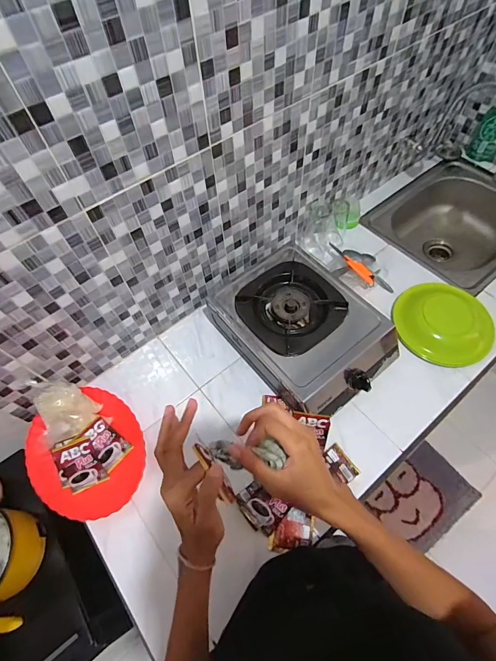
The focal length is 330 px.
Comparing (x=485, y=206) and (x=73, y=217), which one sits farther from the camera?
(x=485, y=206)

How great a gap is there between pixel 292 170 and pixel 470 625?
0.816 m

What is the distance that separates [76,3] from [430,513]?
1.681 metres

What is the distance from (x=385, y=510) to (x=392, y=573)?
42.93 inches

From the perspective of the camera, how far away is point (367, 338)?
0.730m

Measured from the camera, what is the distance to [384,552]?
37.2cm

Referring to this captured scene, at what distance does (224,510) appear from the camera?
628 mm

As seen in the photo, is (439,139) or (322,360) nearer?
(322,360)

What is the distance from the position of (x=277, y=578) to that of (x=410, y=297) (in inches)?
25.88

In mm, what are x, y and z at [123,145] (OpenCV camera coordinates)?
(-186, -274, 499)

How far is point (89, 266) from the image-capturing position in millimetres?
599

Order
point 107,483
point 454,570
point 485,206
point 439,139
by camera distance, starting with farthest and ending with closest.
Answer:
point 454,570
point 485,206
point 439,139
point 107,483

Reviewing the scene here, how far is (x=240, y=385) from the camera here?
2.563 feet

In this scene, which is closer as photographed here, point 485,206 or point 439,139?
point 439,139

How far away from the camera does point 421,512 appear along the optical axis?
1295 mm

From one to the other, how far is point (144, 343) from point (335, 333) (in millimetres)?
469

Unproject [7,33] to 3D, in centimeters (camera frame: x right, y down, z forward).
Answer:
(-25.0, -30.7, 35.0)

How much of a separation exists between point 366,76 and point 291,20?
0.265 m

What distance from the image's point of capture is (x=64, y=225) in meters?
0.523

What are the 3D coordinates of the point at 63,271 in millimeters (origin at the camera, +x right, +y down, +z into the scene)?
(-317, -101, 573)

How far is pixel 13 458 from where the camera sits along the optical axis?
71.4cm

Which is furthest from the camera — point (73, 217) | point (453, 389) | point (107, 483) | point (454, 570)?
point (454, 570)

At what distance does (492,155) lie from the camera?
3.559 ft
